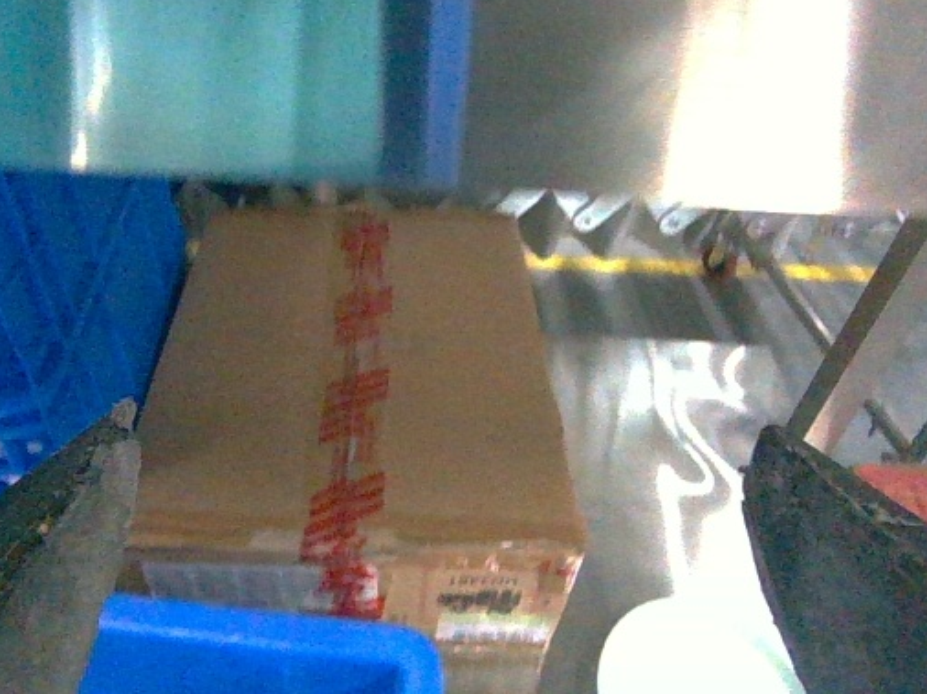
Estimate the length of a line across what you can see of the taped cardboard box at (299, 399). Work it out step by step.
Physical size: about 37.8 cm
Edge pixels: (157, 369), (562, 455)
Size in the image = sqrt((562 - 157)^2 + (455 - 369)^2) = 414 px
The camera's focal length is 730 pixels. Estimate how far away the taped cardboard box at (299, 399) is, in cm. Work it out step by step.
Depth = focal length * physical size / size in the image = 730 * 37.8 / 414 = 66.7 cm
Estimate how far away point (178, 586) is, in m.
0.586
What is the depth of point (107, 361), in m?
0.600
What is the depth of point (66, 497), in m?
0.079
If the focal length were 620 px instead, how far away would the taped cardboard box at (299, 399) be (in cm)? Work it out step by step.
Depth = focal length * physical size / size in the image = 620 * 37.8 / 414 = 56.6 cm
